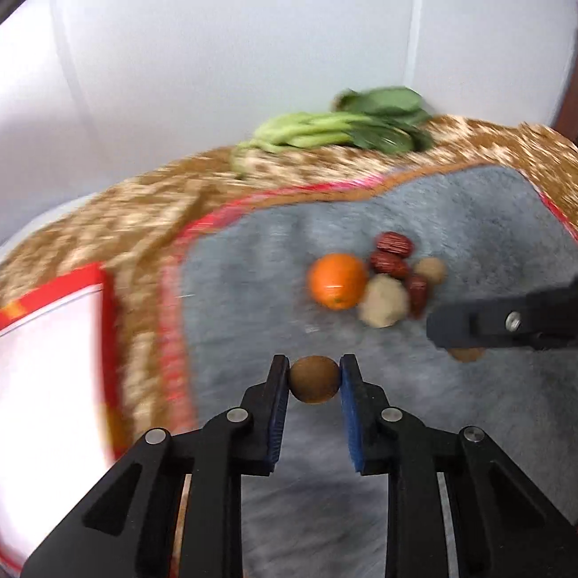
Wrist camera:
Please say which way the brown-and-cream patterned cloth at column 118, row 231 must be moved horizontally for it to be centred in this photo.
Options: left | right
Answer: right
From what you can see, is the orange citrus fruit at column 337, row 281 narrow enough to fit between fingers opened to 1.8 cm?
Options: Yes | No
Answer: No
In image coordinates, must the small round brown fruit at column 314, row 378 move up or down to reach the tan round fruit at column 430, row 270?
Options: up | down
Answer: up
